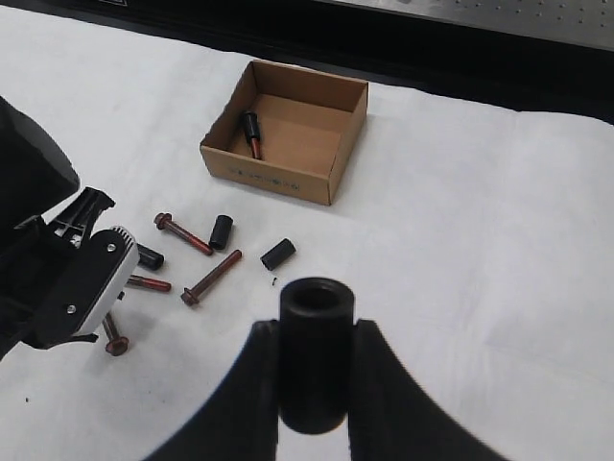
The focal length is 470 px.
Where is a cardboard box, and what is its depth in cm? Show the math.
Pixel: (312, 112)
Endpoints: (224, 111), (353, 145)
Size in the image = √((353 - 224)² + (145 - 111)²) = 133 px
Physical size ≈ 15.3 cm
Distance = focal length × physical size / size in the image = 470 × 15.3 / 133 = 54.1 cm
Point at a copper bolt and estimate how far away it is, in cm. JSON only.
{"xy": [152, 282], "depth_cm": 46.4}
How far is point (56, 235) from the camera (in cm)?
30.1
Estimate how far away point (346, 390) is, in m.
0.106
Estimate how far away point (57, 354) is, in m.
0.441
